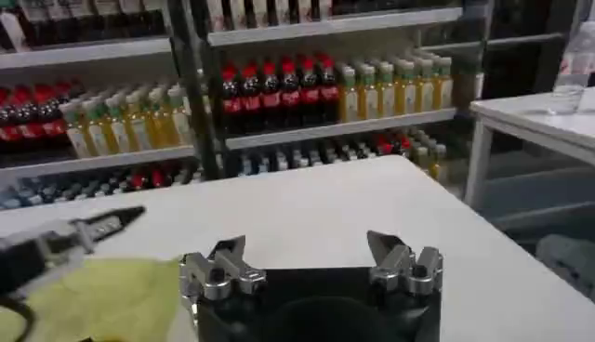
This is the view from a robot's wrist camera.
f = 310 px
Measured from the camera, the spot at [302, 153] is 1345 mm away.
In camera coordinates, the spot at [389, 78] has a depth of 1140 mm.
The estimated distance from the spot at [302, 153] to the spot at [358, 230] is 912 mm.
